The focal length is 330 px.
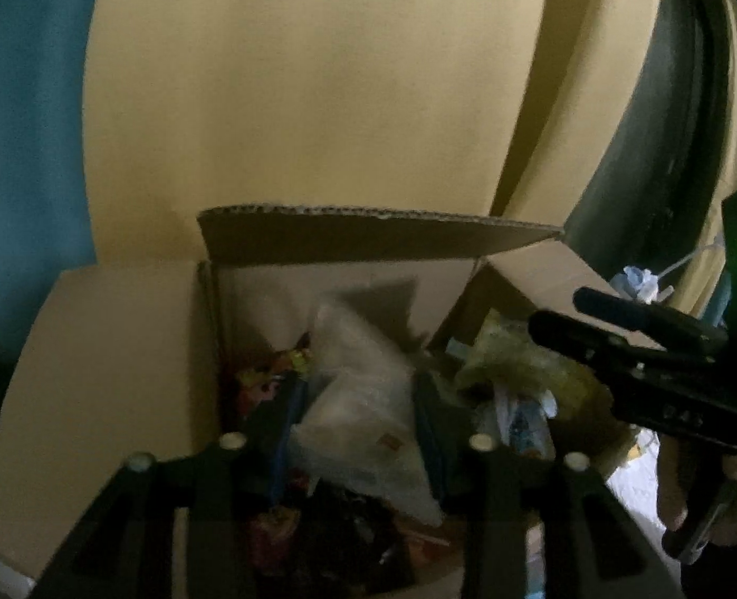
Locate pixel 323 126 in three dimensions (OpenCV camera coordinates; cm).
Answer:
(-2.7, -10.7, 17.7)

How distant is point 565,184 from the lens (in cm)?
26.5

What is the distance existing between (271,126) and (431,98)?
10.9 centimetres

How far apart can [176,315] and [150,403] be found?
62 mm

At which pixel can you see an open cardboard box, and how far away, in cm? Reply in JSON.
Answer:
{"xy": [109, 382], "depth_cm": 11.2}

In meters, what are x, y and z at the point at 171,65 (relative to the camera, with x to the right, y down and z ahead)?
(-0.102, -0.124, 0.112)

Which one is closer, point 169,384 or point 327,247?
point 169,384

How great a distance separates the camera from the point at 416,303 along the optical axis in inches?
12.88

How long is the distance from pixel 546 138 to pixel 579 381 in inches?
8.28

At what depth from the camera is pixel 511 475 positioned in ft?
0.20

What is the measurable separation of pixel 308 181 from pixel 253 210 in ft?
0.26

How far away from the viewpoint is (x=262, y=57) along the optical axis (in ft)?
0.43

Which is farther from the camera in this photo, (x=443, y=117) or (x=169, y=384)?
(x=443, y=117)

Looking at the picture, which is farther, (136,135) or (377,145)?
(377,145)

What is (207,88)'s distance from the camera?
0.432ft

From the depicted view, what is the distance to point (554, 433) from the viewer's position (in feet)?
0.78

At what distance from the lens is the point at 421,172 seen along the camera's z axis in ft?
0.76

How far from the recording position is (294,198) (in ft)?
0.68
